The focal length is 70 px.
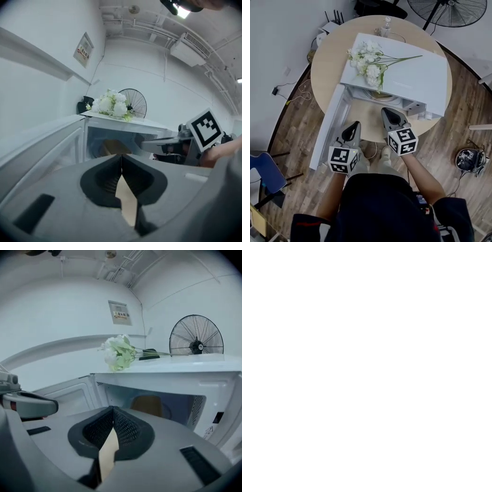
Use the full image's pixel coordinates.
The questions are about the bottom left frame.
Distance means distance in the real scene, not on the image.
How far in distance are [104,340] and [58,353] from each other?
768 millimetres

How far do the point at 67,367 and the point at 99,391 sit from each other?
93.7cm

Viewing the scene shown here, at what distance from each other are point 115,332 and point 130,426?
1286 mm

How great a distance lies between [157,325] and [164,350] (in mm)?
546

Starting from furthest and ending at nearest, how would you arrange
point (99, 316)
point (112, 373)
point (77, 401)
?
point (99, 316)
point (77, 401)
point (112, 373)

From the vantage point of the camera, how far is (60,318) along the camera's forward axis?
653 mm

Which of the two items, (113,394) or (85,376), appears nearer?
(85,376)

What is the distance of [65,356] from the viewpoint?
2.768 feet

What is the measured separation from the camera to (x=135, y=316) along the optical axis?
1.353m

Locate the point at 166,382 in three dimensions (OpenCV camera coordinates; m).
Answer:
(0.066, 0.017, 0.096)

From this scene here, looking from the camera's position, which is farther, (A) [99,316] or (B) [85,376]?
(A) [99,316]

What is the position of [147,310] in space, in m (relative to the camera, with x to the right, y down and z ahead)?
(0.648, -1.398, 1.326)

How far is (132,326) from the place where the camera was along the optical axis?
1.315m

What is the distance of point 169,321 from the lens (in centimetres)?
107.8

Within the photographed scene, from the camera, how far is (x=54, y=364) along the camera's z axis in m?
0.770

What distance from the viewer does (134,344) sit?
139.7 centimetres

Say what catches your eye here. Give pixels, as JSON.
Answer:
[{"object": "food container", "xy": [147, 405]}]

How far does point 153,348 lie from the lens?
1.486m
